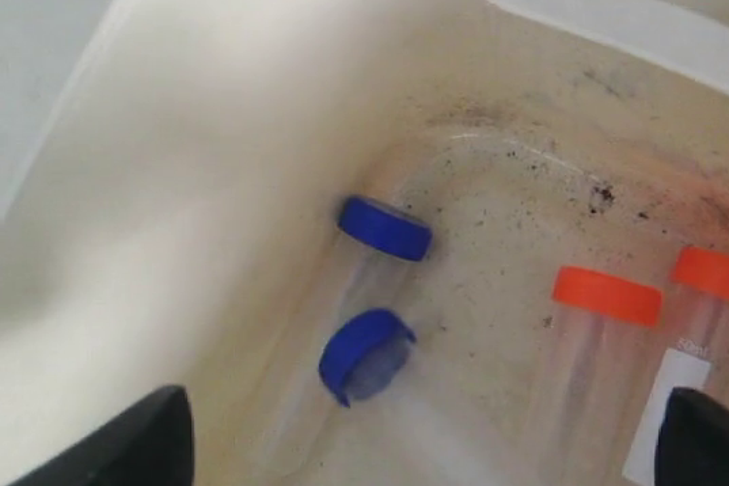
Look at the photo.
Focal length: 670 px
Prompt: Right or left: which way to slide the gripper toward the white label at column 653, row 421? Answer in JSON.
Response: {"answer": "right"}

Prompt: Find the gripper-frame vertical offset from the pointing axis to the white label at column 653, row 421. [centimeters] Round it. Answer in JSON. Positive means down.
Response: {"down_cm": -1}

